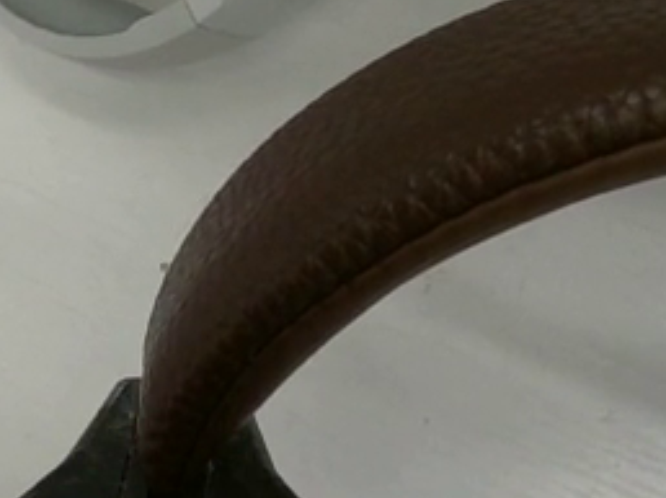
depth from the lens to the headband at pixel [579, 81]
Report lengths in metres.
Approx. 0.084 metres
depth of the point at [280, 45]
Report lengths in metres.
Approx. 0.350 metres
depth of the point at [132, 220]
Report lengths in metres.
Approx. 0.372 metres
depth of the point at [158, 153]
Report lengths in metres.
Approx. 0.367 metres
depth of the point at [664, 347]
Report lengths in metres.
Approx. 0.317 metres
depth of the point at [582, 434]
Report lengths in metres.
Approx. 0.326 metres
